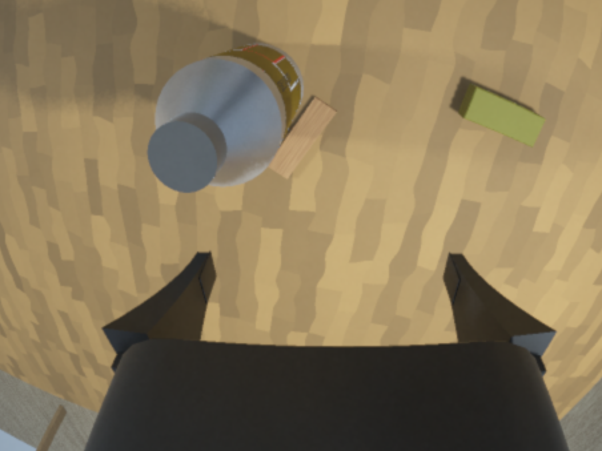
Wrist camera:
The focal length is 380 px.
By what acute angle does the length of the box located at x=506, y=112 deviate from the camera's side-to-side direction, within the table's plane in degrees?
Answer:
14°
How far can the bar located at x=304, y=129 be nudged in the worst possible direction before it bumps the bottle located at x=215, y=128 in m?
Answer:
0.005 m
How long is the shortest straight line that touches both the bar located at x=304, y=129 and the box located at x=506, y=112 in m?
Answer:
0.089 m
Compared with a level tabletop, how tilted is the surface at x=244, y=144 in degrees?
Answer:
54°
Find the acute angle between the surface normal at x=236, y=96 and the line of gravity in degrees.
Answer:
54°
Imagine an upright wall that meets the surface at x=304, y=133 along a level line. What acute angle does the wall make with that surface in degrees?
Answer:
90°
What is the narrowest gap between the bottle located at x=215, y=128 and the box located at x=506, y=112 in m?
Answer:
0.113 m
